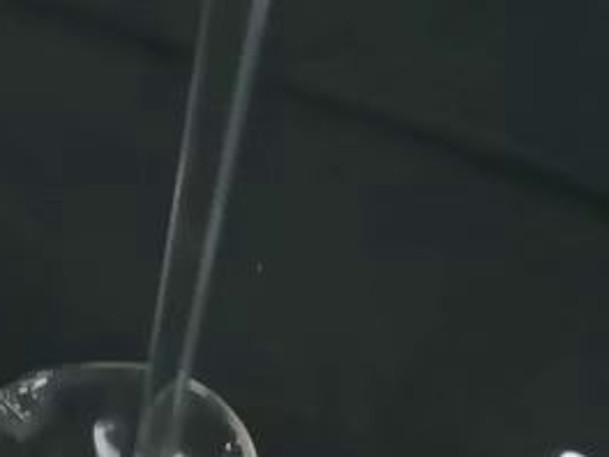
Looking at pixel column 70, row 109 and pixel column 492, row 388, the camera sits closer to pixel column 492, row 388.
The distance of pixel column 70, row 109 from pixel column 566, row 301 is about 20.4 cm.
Relative to the camera, pixel column 65, row 236 sits at a depth of 50.5 cm.
